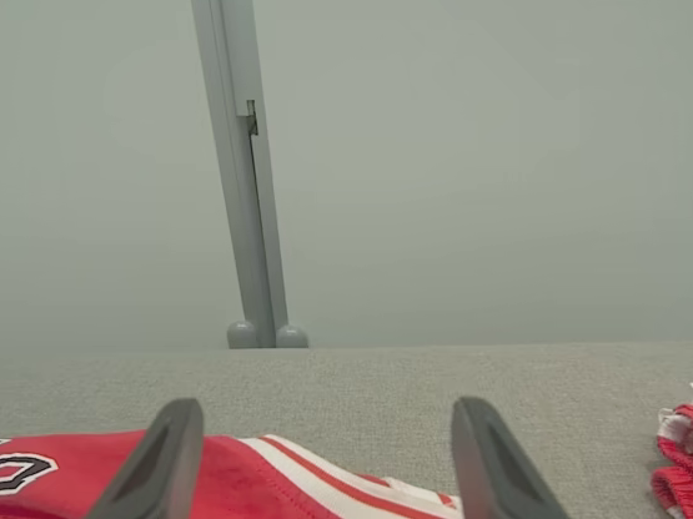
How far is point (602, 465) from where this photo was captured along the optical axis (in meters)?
0.306

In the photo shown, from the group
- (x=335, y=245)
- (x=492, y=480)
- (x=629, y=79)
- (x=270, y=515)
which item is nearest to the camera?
(x=492, y=480)

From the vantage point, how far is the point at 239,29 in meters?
0.654

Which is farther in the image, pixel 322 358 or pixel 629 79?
pixel 629 79

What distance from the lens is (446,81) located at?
64.6 cm

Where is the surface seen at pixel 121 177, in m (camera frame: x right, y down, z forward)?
(-0.261, -0.093, 0.725)

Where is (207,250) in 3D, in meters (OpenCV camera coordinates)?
(-0.169, -0.011, 0.752)

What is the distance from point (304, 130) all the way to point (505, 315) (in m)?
0.310

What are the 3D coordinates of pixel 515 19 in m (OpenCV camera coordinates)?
(0.155, -0.220, 0.621)

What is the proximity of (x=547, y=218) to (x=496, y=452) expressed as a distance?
0.632 metres

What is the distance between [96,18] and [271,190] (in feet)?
0.810

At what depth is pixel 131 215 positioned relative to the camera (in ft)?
2.429

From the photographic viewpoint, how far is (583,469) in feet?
0.991

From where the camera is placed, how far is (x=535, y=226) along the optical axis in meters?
0.690

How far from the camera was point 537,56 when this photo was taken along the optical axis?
63.1cm

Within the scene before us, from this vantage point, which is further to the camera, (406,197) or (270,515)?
(406,197)

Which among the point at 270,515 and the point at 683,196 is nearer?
the point at 270,515

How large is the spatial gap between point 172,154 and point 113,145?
7.0 cm

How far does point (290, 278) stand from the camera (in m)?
0.742

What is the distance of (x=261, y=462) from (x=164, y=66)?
0.565m

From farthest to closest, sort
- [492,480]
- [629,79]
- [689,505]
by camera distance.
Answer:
[629,79] > [689,505] > [492,480]

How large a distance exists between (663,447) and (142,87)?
609 mm

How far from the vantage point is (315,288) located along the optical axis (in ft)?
2.439
